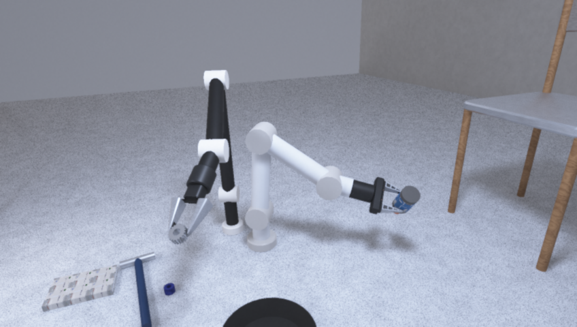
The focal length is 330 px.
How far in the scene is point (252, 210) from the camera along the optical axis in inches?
43.87

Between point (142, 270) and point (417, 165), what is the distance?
4.780ft

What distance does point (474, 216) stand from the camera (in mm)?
1335

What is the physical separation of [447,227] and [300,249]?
0.581 m

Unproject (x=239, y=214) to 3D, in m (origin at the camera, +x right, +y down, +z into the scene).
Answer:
(-0.209, 0.218, 1.419)

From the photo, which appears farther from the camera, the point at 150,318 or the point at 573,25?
the point at 573,25

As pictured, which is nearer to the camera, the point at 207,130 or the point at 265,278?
the point at 207,130

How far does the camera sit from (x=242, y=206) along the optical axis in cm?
148.0

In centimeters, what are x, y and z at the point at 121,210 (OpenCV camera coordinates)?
(-75.6, 21.1, 149.2)

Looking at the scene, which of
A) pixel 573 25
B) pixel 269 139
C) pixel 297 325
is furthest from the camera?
pixel 573 25

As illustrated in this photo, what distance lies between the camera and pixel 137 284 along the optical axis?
1008mm

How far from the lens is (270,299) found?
904mm

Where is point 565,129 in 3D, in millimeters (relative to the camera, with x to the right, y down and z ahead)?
(750, -91, 894)

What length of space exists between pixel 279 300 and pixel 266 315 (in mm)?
54

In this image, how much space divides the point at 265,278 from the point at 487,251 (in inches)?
29.95

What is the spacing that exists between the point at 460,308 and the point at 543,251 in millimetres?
350

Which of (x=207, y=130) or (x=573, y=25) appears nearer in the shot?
(x=207, y=130)

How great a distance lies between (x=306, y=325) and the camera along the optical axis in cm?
84.4

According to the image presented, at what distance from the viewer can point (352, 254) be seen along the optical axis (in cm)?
113.8

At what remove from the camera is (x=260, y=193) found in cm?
110.0

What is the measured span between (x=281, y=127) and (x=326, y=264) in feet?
5.599

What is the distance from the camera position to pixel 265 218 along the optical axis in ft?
3.668

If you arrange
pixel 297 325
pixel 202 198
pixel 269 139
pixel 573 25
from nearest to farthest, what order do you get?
pixel 202 198 < pixel 297 325 < pixel 269 139 < pixel 573 25
